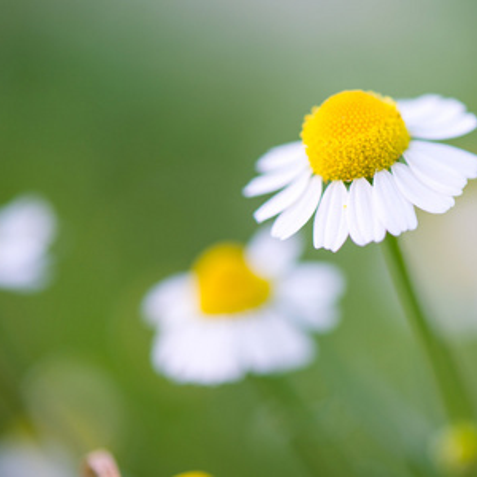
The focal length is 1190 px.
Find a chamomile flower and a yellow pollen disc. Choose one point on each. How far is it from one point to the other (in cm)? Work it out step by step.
Chamomile flower: at (364, 167), depth ≈ 9.8 cm
Yellow pollen disc: at (353, 135), depth ≈ 9.8 cm
Gap across the image ≈ 0.3 cm
Depth gap = 9.8 − 9.8 = 0.0 cm
Distance = √(gap across the image² + depth gap²) = √(0.3² + 0.0²) = 0.3 cm
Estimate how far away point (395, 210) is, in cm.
9.4
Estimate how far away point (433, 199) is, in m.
0.094
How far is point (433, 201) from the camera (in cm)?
9.4
